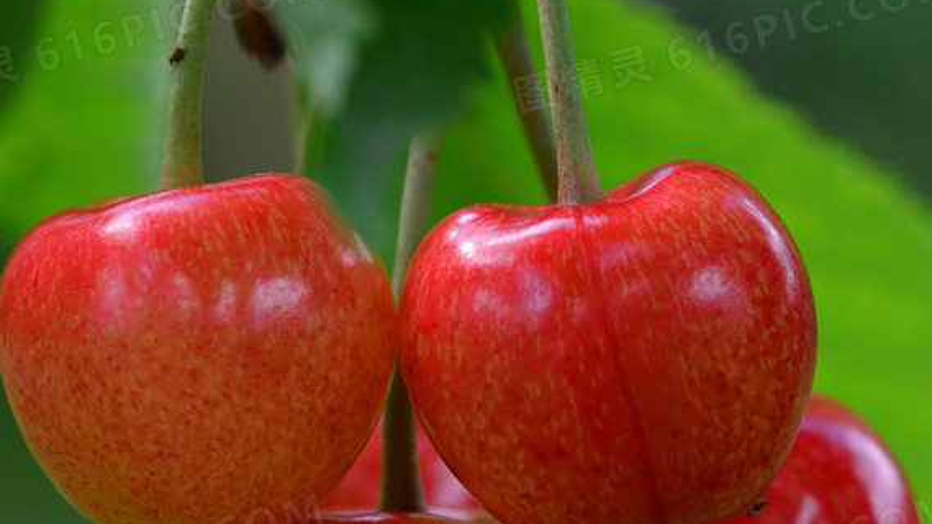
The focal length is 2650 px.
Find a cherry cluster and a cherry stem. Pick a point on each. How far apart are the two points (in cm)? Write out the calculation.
Cherry cluster: at (515, 521), depth: about 13.5 cm
Cherry stem: at (400, 403), depth: about 14.8 cm
Offset in the image plane: about 0.9 cm
Depth offset = 14.8 - 13.5 = 1.3 cm
Total distance = sqrt(offset in the image plane^2 + depth offset^2) = sqrt(0.9^2 + 1.3^2) = 1.6 cm
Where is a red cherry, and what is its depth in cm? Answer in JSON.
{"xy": [613, 356], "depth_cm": 13.2}
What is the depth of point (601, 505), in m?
0.134
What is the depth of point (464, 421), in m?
0.132
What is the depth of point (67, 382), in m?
0.133
